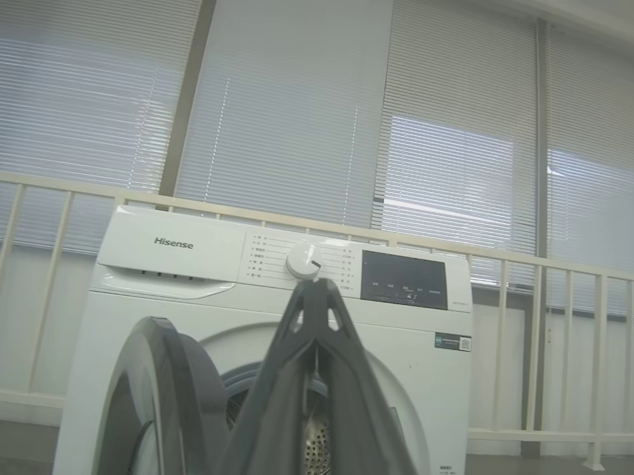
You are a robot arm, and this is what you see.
Question: What distance separates the spot at (x=384, y=313) from the camera? A rough figure will do. Spell it out.
Answer: Twenty inches.

Question: Judge whether the spot at (x=433, y=431) lies more than 44 inches away from the camera. (Y/N)
Answer: N.

Question: From the camera's viewpoint, is the spot at (x=428, y=269) closer in than the spot at (x=244, y=341)? (Y/N)
Answer: N.

Question: Distance, the spot at (x=419, y=324) to the spot at (x=384, y=313)? A rough figure will do. Spell it out.
Answer: Two inches.

Question: What distance is the spot at (x=413, y=263) from the camera at? A rough figure will do. Spell it out.
Answer: Twenty-one inches.

